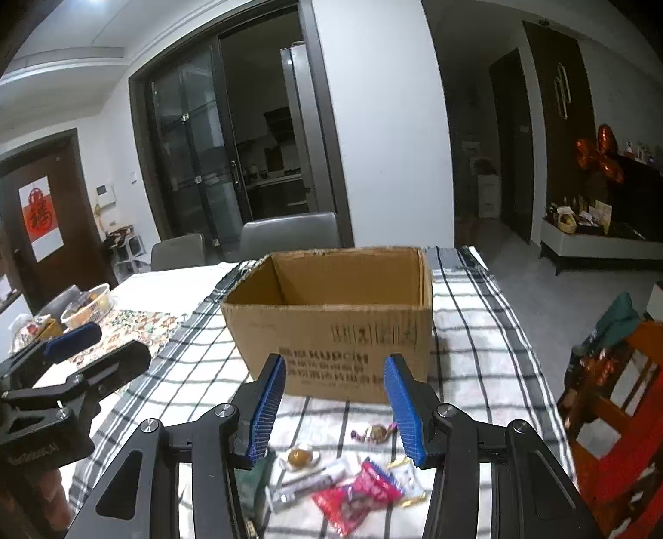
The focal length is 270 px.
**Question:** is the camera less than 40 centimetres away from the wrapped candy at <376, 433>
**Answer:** Yep

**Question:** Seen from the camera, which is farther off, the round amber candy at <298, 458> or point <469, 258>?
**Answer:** point <469, 258>

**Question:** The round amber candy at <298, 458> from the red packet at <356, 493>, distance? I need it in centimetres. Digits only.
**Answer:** 7.9

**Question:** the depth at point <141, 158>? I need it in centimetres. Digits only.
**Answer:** 157.5

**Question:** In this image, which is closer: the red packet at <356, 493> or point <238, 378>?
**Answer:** red packet at <356, 493>

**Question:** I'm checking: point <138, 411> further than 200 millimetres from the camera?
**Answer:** Yep

